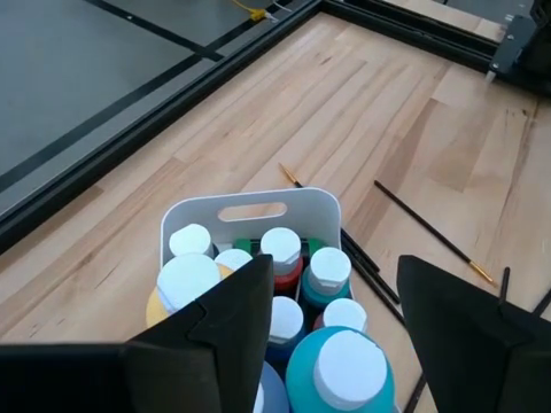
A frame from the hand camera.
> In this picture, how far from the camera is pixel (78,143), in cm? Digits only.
162.2
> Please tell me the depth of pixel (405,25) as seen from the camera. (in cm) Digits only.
60.9
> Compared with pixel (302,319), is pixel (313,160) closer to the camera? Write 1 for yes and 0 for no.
0
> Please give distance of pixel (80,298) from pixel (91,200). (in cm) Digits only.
10.9
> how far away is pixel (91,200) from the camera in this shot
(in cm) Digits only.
39.4
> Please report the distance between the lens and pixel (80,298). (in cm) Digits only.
33.0
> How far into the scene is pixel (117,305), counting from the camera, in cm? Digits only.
32.7
